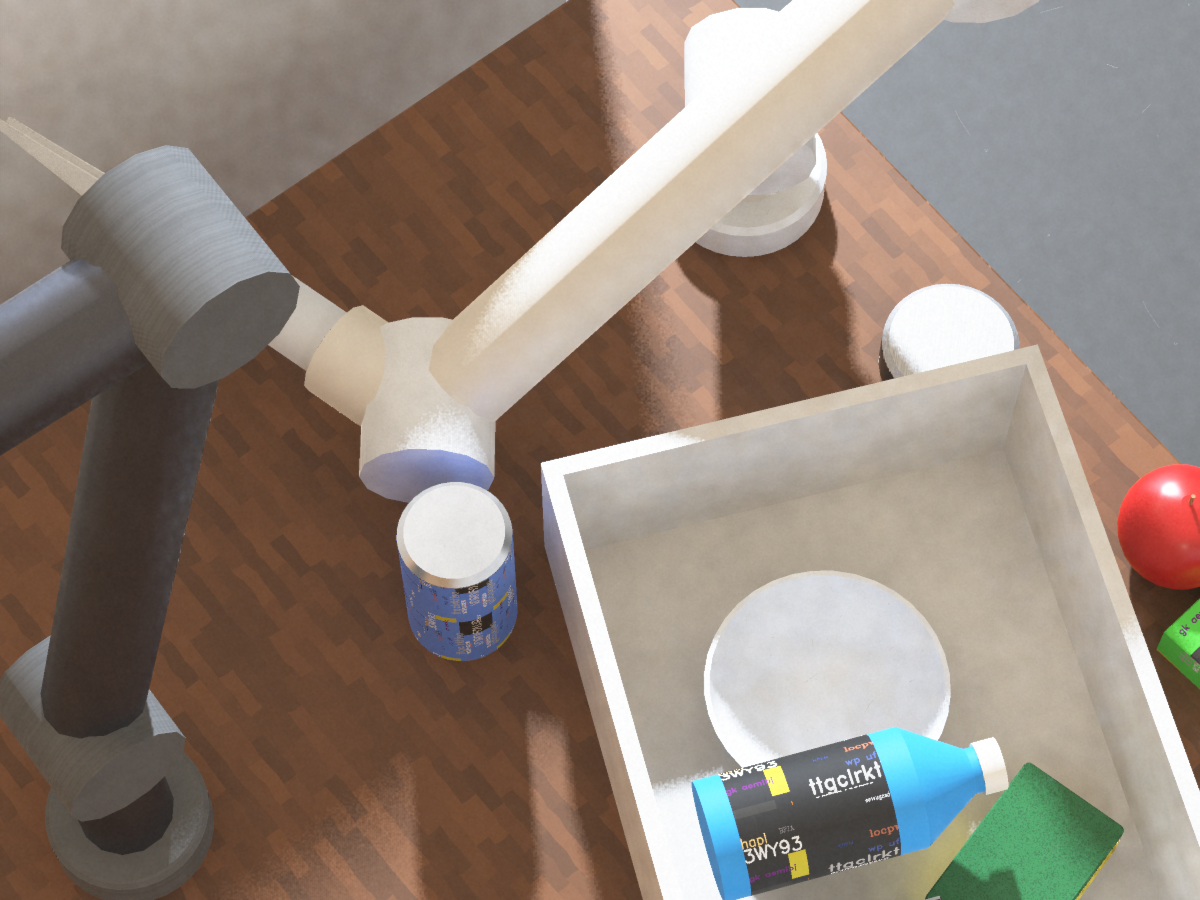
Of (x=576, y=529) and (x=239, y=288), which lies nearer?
(x=239, y=288)

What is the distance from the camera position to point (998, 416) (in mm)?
1889

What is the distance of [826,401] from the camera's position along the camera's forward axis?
5.971 ft

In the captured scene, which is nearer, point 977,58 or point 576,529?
point 576,529

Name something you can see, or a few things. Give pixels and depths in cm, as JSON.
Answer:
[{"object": "bottle", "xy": [837, 807], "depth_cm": 172.0}]

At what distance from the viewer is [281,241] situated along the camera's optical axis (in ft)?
6.569

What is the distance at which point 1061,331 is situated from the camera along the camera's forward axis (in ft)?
9.362

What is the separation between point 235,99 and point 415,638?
46.8 centimetres

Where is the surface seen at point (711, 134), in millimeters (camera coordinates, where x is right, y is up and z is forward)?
(63, 178, 1770)

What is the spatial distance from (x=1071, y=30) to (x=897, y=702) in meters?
1.290

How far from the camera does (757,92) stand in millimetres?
1760

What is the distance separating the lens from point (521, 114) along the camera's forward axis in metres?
2.042

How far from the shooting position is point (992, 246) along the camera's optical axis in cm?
289.1

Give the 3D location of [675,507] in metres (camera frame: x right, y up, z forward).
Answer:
(0.045, -0.035, 1.885)

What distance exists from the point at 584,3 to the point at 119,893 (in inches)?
26.48

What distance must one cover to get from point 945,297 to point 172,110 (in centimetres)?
54.7

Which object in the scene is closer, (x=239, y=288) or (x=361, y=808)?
(x=239, y=288)

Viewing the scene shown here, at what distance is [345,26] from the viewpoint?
85.94 inches
